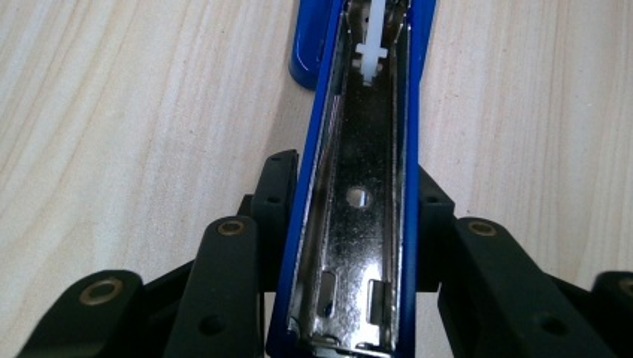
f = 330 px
Between the spot at (309, 309) and the spot at (439, 319), the one that comes first in depth is the spot at (309, 309).
The distance between the camera and the spot at (560, 200) comes out to 5 in.
The distance between the lens and the spot at (378, 121) is 3 in.
Looking through the camera, the spot at (459, 143) is about 5 in away.
The spot at (269, 88) sits 5 in from the camera.
Measured from the camera, the spot at (102, 160) is 5 in away.
